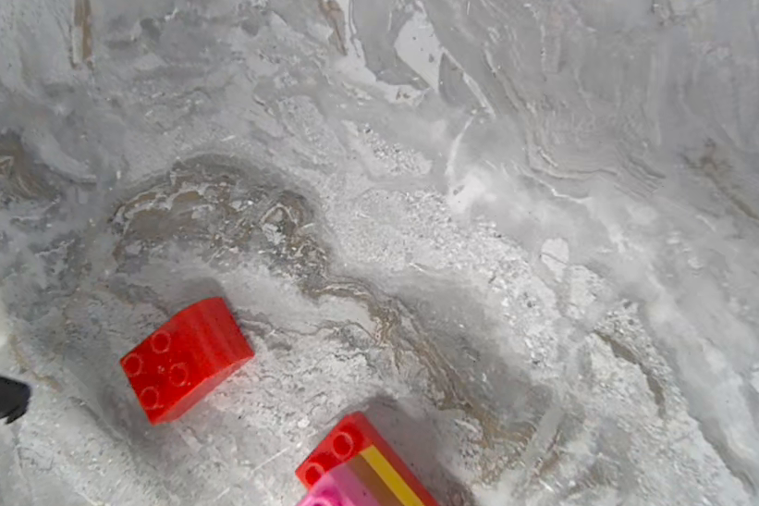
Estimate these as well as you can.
Query: If the red lego brick at pixel (199, 350) must end up exactly halfway across the photo, which way does it travel, left or right? Return JSON.
Result: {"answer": "right"}
Query: Which way must the camera pan, right or left, for the red lego brick at pixel (199, 350) to leave the frame without ever passing the middle? Return JSON.
Result: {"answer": "right"}
